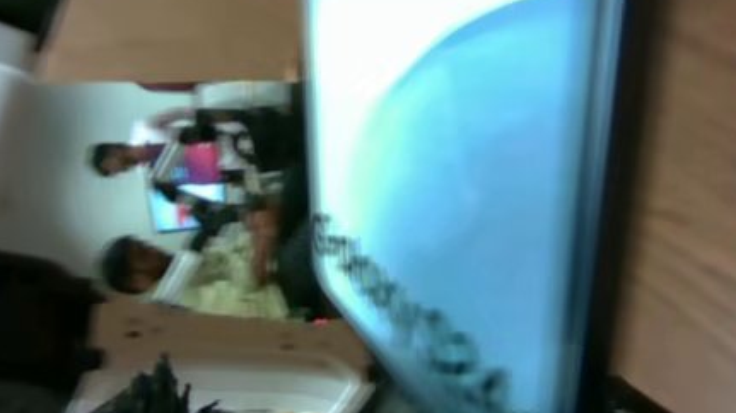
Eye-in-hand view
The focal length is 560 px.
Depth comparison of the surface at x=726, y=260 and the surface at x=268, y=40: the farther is the surface at x=268, y=40.
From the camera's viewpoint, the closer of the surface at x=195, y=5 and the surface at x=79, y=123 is the surface at x=195, y=5.
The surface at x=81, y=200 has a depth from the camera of 351.7 centimeters.
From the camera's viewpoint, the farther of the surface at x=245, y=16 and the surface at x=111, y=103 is the surface at x=111, y=103.
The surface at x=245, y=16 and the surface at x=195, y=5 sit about 6.9 centimeters from each other.
